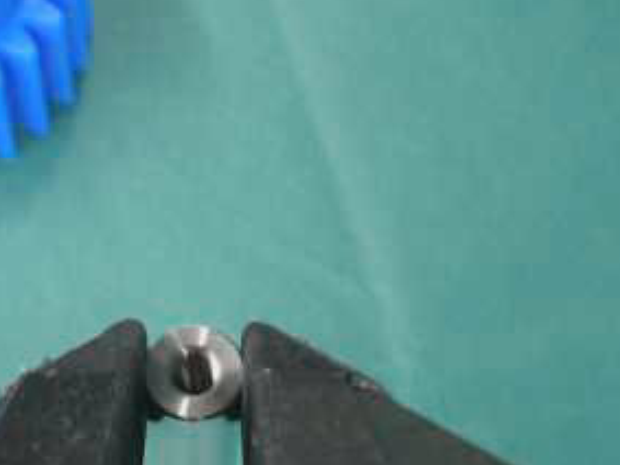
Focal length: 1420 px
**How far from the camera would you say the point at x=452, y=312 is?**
0.298 m

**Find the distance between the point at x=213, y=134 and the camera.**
0.315 m

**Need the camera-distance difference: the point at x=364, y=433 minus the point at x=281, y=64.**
-0.210 m

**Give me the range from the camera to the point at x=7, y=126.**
0.297 m

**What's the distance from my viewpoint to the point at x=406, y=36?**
0.331 m

